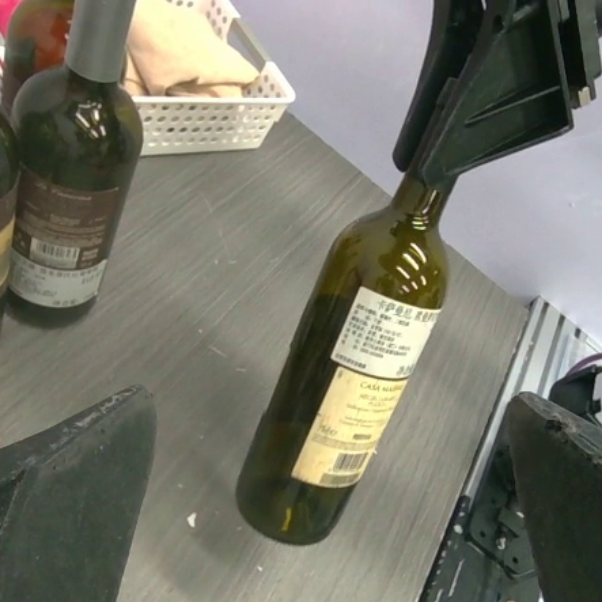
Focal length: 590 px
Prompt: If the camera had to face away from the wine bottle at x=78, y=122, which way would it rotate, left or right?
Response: right

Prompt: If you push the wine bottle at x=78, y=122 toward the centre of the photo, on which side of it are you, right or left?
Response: left

